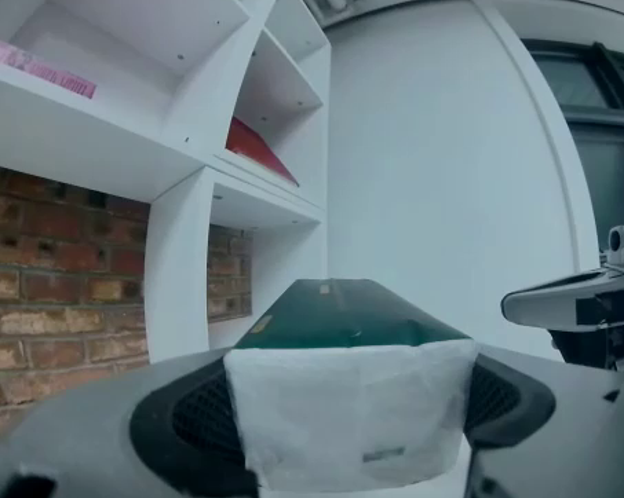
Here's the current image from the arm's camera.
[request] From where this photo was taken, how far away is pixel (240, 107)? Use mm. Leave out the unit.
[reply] 521
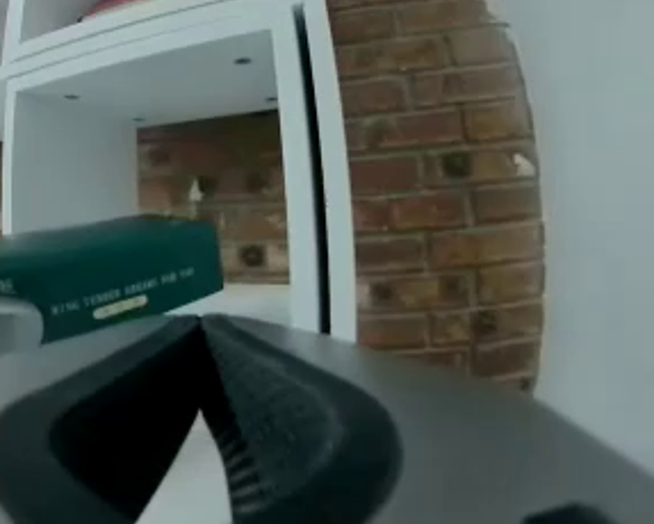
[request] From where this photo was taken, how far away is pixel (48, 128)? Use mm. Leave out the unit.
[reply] 251
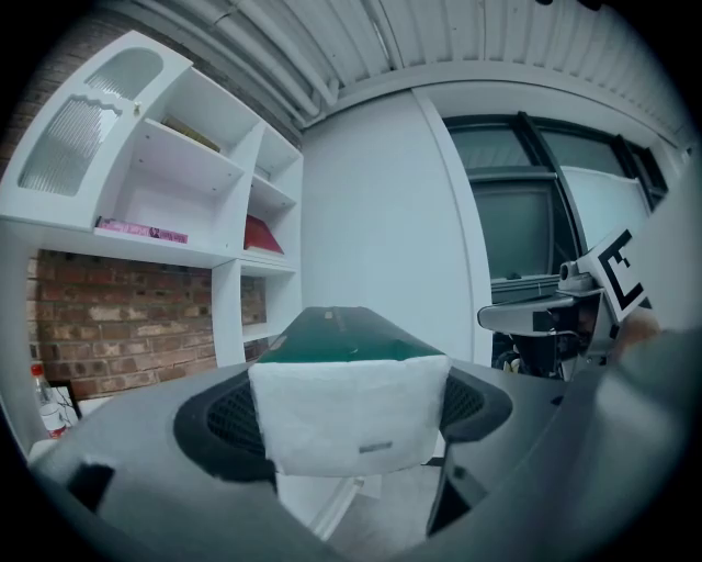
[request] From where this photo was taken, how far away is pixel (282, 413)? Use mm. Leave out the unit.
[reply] 58
